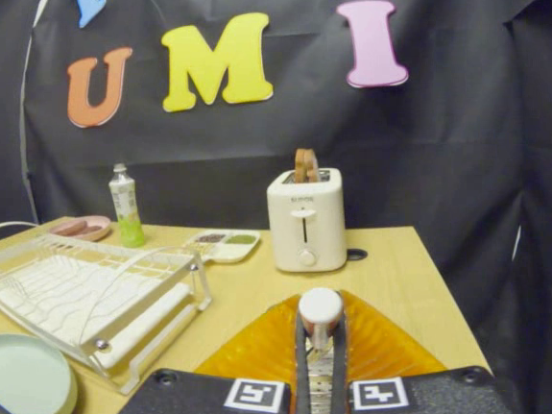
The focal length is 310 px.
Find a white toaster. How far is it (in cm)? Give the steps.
Pixel: (301, 204)
Opposite edges: (270, 224), (344, 217)
Size in pixels = sqrt((344 - 270)^2 + (224 - 217)^2) = 74 px
Real size ≈ 11.1 cm
Depth = focal length * real size / size in pixels = 310 * 11.1 / 74 = 46.5 cm
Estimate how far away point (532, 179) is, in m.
0.67
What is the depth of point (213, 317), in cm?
34.2
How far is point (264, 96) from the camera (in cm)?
76.3
